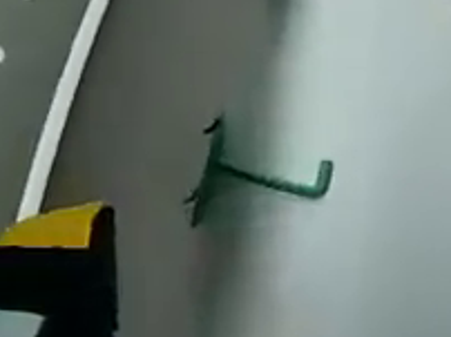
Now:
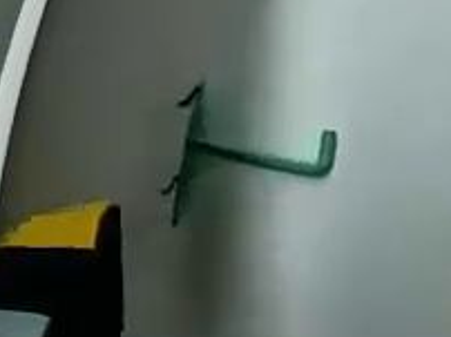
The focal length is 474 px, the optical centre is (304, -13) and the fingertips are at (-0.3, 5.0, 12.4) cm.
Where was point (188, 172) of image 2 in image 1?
[208, 192]
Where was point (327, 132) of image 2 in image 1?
[324, 161]
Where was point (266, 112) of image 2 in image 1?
[277, 142]
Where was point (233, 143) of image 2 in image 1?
[247, 167]
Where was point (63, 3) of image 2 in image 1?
[102, 60]
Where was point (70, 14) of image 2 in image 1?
[108, 68]
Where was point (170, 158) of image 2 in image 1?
[193, 175]
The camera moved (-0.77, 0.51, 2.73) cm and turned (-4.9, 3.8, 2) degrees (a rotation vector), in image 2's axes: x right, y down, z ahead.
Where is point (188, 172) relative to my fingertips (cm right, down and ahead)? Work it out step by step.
Match in image 1: (208, 192)
Lens distortion: too large to triangulate
Estimated depth ≈ 13.0 cm
Right of the camera ≈ -3.4 cm
Down from the camera ≈ 5.5 cm
Offset = (right, down, depth) - fingertips = (-3.4, 5.5, 13.0) - (-0.3, 5.0, 12.4) = (-3.1, 0.5, 0.6) cm
Is that point where the fingertips would close? maybe
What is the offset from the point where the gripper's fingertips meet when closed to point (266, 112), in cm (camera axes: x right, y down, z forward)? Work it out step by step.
Match in image 1: (277, 142)
Lens distortion: small
Without the rotation = (277, 142) rotated by (4.9, -3.8, -2) degrees = (251, 100)
Parallax in x = 251 - 266 = -15 px
Pixels from centre = 251 - 304 = -53 px
Depth = (focal length * move right - pixels from centre * move ahead) / parallax = (474 * (-0.77) - (-53) * 2.73) / (-15) = (-364.98 - (-144.69)) / (-15) = -220.29 / (-15) = 14.7 cm
Right of the camera = (x - centre x) * depth / focal length = (266 - 304) * 14.7 / 474 = -1.2 cm
Down from the camera = (y - centre y) * depth / focal length = (112 - (-13)) * 14.7 / 474 = 3.9 cm
Offset = (right, down, depth) - fingertips = (-1.2, 3.9, 14.7) - (-0.3, 5.0, 12.4) = (-0.9, -1.1, 2.3) cm
Is that point where the fingertips would close? no
